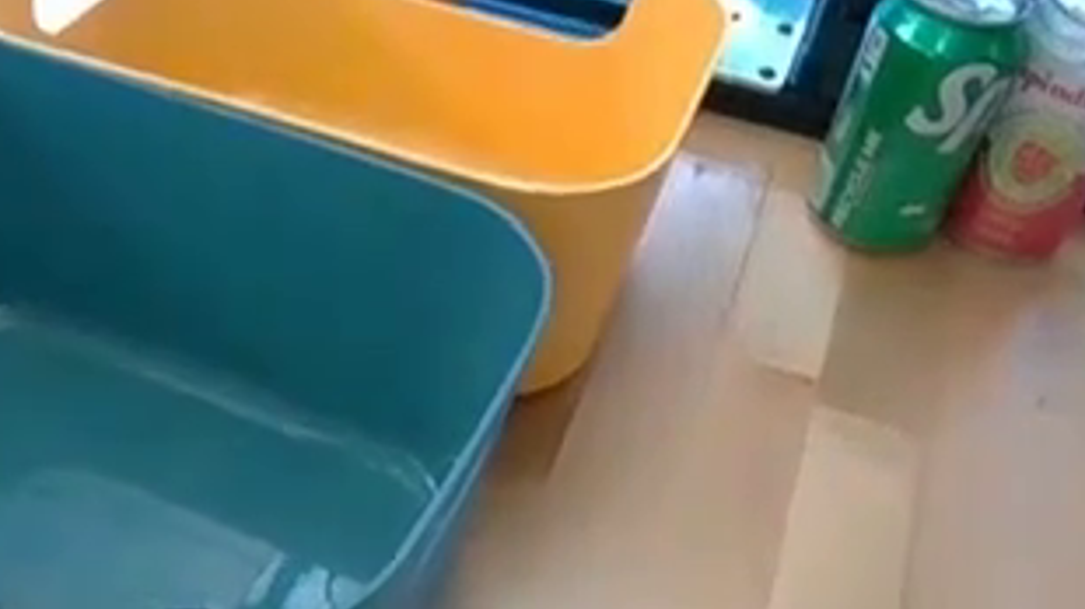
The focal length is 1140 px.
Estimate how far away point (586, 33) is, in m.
0.654
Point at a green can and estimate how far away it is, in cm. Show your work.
Position in the image: (946, 43)
Edges: (852, 72), (977, 135)
Span in the image = sqrt((977 - 852)^2 + (135 - 72)^2) = 140 px
Physical span ≈ 6.2 cm
Depth = focal length * physical span / span in the image = 1140 * 6.2 / 140 = 50.5 cm
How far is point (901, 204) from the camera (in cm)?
53.5
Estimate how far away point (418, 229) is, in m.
0.374
